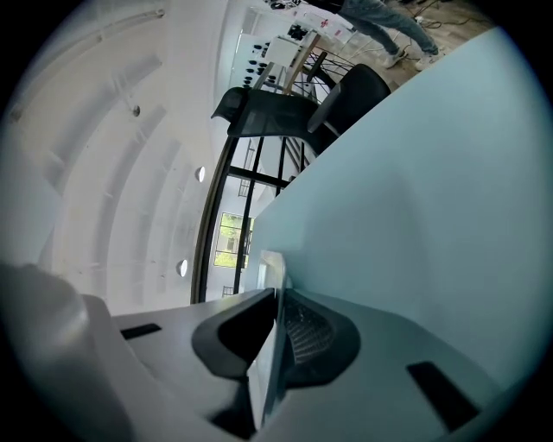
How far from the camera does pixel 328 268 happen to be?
0.11 m

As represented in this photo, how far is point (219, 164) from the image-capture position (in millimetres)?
727

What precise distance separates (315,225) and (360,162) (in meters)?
0.08

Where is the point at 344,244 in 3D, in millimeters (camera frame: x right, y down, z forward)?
(55, 16, 103)

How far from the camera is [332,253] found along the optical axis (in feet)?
0.38

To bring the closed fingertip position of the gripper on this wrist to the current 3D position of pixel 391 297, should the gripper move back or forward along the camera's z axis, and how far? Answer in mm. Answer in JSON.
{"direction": "back", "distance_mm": 50}

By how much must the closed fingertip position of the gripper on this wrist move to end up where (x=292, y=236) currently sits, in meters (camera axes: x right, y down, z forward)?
(0.027, -0.036, 0.090)

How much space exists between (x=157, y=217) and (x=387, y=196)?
15.757 feet

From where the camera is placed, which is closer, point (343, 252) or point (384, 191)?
point (384, 191)

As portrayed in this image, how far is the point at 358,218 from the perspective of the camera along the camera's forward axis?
0.09 meters

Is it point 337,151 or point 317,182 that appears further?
point 317,182

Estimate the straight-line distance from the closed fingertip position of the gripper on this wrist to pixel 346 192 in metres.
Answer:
0.11

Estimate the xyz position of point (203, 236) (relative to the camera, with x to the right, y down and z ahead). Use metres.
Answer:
(-0.400, 0.062, 0.630)

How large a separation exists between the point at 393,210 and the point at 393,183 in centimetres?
1.9

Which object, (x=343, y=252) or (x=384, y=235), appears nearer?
(x=384, y=235)

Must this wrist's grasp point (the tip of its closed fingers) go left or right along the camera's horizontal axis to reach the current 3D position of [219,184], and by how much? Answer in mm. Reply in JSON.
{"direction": "left", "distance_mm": 348}

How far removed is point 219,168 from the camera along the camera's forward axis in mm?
721

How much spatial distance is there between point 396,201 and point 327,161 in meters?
0.10

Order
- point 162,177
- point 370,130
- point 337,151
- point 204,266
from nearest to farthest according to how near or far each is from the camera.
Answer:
point 370,130
point 337,151
point 204,266
point 162,177

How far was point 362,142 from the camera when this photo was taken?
0.10 m

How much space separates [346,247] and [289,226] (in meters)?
0.12

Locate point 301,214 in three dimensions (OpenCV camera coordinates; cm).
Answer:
(3.2, -1.5, 18.3)

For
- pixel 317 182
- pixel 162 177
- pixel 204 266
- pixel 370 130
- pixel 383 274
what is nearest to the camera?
pixel 383 274

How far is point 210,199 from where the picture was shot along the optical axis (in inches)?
26.63

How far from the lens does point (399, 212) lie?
6.4 cm

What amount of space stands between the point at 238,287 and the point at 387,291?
75.5 cm

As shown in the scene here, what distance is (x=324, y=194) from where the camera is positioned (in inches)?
5.57
